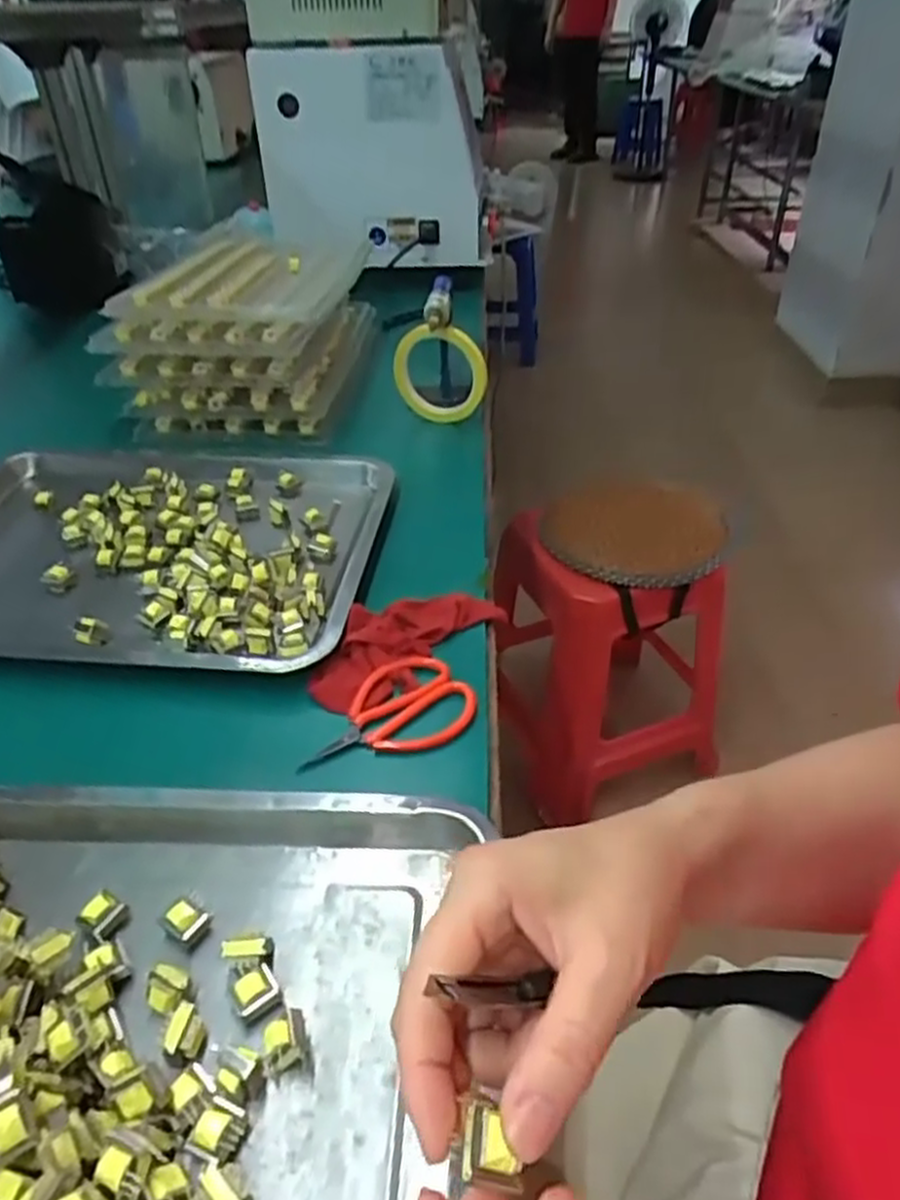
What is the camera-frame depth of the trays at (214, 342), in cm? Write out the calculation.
Opposite edges: (88, 340), (366, 340)
Physical size parallel to the image plane ~ 31.7 cm
Apparent size = 366 - 88 = 278 px
Focal length ~ 760 px
Distance from the camera = focal length * physical size / apparent size = 760 * 31.7 / 278 = 86.7 cm
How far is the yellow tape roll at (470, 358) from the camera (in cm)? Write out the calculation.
Opposite edges: (449, 325), (449, 424)
Physical size parallel to the image plane ~ 10.2 cm
Apparent size = 424 - 325 = 99 px
Distance from the camera = focal length * physical size / apparent size = 760 * 10.2 / 99 = 78.3 cm
